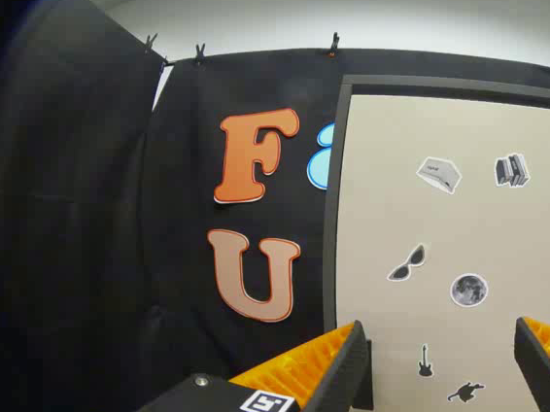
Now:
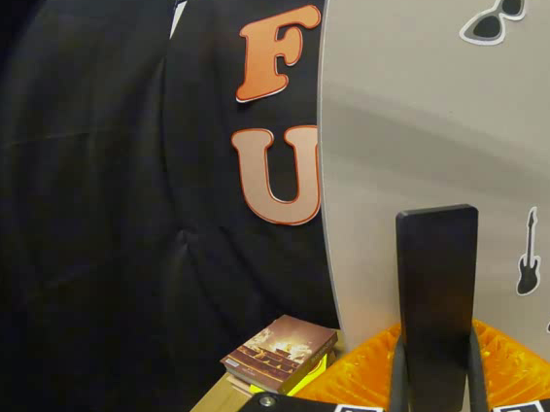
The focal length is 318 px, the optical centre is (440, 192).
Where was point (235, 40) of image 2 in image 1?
[216, 131]
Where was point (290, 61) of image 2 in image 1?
[267, 170]
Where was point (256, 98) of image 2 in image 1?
[233, 202]
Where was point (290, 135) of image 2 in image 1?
[265, 245]
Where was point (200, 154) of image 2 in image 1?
[175, 239]
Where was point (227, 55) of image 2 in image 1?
[207, 144]
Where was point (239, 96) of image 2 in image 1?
[217, 196]
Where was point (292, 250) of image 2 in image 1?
[262, 343]
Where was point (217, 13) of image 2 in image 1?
[200, 92]
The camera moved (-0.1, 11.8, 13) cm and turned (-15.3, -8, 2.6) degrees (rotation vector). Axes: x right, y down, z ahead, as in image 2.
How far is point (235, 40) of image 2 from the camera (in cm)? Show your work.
Match in image 1: (216, 131)
Lens distortion: too large to triangulate
Depth ≈ 67.6 cm
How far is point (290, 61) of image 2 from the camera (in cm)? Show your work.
Match in image 1: (267, 170)
Lens distortion: too large to triangulate
Depth ≈ 67.7 cm
